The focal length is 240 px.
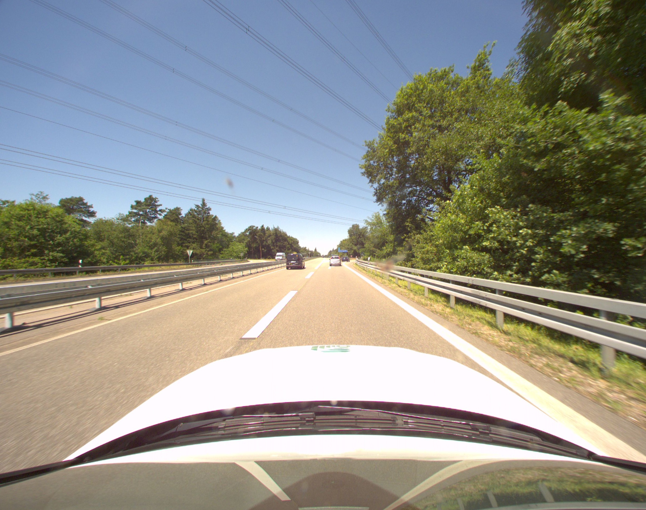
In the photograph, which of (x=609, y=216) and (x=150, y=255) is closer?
(x=609, y=216)

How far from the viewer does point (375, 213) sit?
116 ft

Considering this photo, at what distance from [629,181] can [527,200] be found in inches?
89.1

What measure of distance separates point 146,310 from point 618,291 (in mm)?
13126

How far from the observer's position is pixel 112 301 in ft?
28.0

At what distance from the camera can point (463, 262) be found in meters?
8.43

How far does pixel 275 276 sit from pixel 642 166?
17.1m

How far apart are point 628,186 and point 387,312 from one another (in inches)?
197

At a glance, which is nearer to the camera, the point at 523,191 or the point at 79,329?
the point at 79,329

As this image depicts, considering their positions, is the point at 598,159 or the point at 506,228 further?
the point at 506,228

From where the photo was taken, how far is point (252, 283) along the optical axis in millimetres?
14167

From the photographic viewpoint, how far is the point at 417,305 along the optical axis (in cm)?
723

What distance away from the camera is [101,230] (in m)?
45.9

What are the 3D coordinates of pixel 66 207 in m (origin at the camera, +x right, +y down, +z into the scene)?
(-54.07, -9.48, 50.16)

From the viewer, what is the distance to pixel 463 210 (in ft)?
32.1

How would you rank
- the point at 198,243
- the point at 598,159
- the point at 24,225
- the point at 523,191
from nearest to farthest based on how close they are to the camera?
the point at 598,159, the point at 523,191, the point at 24,225, the point at 198,243

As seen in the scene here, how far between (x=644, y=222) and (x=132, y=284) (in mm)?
12571

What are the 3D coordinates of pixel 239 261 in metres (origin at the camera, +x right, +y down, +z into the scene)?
(-24.07, 2.11, 66.09)

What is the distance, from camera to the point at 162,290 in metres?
11.3

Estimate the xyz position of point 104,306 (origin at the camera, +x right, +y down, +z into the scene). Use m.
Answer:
(-6.88, 1.63, 7.45)

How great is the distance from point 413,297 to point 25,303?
10102 millimetres

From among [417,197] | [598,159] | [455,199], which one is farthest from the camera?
[417,197]

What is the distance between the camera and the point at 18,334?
16.2 feet
